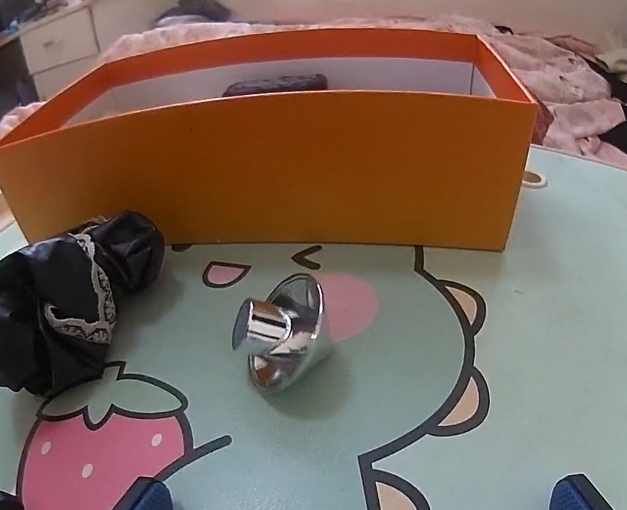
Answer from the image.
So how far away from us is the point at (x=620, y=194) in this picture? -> 0.217 meters
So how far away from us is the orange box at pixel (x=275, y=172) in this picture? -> 0.169 meters
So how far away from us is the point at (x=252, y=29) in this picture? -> 0.907 meters
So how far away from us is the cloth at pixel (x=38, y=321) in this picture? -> 0.128 meters
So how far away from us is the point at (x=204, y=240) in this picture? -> 0.199 meters
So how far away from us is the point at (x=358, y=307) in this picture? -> 0.160 meters
